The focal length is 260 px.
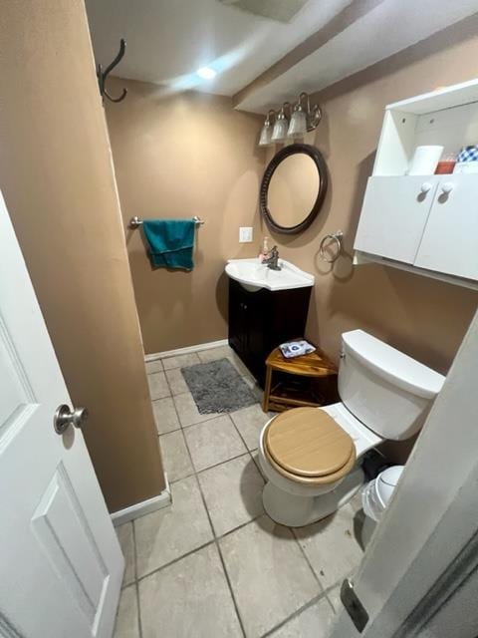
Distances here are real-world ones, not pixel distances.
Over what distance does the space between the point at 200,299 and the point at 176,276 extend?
31cm

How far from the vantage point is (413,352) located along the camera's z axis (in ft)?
4.10

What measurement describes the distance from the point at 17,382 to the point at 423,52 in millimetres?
1793

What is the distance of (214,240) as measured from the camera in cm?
226

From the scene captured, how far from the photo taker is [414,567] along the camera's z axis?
1.18 feet

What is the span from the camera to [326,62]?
127cm

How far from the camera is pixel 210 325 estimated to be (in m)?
2.56

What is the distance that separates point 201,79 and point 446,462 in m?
2.20

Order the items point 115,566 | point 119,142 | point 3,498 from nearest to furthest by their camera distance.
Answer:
point 3,498
point 115,566
point 119,142

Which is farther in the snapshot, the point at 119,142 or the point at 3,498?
the point at 119,142

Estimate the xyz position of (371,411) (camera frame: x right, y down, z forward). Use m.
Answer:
(0.62, 0.43, 1.21)

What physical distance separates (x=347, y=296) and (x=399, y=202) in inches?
24.7

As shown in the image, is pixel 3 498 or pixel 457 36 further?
pixel 457 36

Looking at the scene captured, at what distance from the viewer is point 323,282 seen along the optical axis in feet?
5.77

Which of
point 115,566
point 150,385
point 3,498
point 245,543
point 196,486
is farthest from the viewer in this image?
point 150,385

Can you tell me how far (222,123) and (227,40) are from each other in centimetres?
70

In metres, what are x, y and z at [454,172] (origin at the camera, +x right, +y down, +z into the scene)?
(0.77, -0.52, 0.92)

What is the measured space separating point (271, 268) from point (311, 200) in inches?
22.5

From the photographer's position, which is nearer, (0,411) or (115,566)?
(0,411)

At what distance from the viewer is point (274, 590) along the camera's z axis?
3.38ft

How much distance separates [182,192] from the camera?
2.03 m

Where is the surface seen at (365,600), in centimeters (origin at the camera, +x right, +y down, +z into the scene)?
(23, 51, 47)

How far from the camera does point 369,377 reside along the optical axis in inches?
46.6
